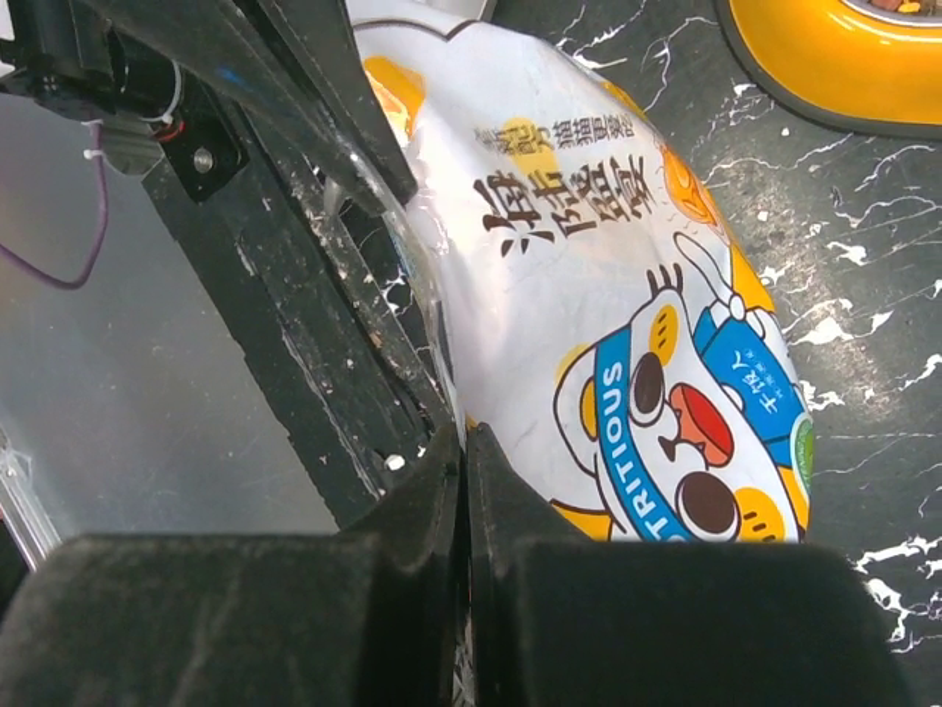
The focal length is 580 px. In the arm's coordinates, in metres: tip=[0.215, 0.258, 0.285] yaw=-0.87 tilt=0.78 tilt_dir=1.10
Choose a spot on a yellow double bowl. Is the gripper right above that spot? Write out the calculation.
Yellow double bowl: pixel (851, 65)
Where the gripper would land: (610, 331)
Error right in the picture ≈ 0.122 m
Error up in the picture ≈ 0.148 m
Picture right, in the arm's axes = (cos(yaw), sin(yaw)) = (cos(-0.87), sin(-0.87)) = (0.645, -0.764)
Picture up, in the arm's axes = (-sin(yaw), cos(yaw)) = (0.764, 0.645)
Move = error right × picture right + error up × picture up = 0.122 × (0.645, -0.764) + 0.148 × (0.764, 0.645) = (0.192, 0.002) m
New position = tip + move = (0.215, 0.258) + (0.192, 0.002) = (0.407, 0.260) m
Length of the move = √(0.192² + 0.002²) = 0.192 m
Lined up (within 0.02 m)? 0.192 ≥ 0.02, so no
